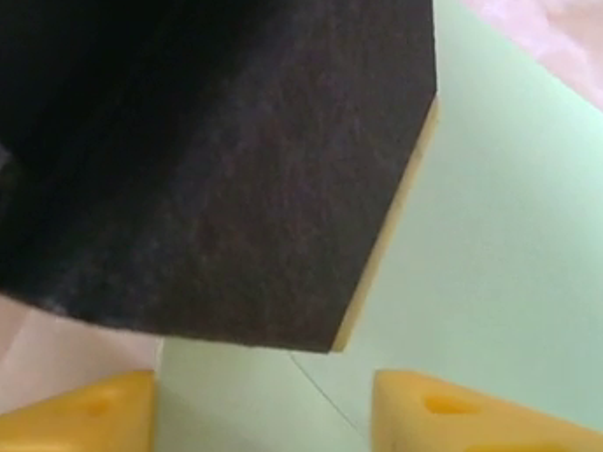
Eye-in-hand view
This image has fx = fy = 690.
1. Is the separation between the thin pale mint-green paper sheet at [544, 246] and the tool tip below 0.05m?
No.
